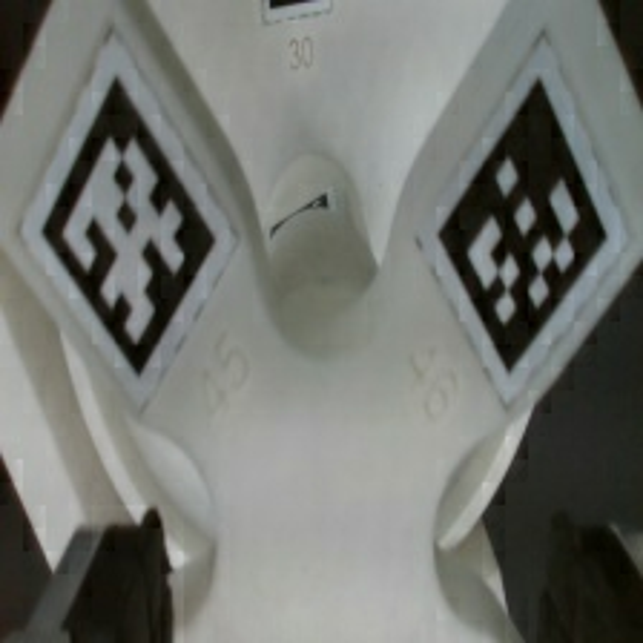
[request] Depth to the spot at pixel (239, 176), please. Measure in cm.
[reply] Around 8.0 cm.
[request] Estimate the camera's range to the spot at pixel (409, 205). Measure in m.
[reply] Close to 0.075 m.
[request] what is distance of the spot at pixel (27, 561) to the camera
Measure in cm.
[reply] Maybe 21.5 cm.
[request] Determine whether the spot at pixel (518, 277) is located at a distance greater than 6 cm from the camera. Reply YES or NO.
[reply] YES
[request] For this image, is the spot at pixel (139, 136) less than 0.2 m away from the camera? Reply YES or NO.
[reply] YES
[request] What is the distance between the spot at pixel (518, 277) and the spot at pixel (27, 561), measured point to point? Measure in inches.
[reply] 9.2 in or so.
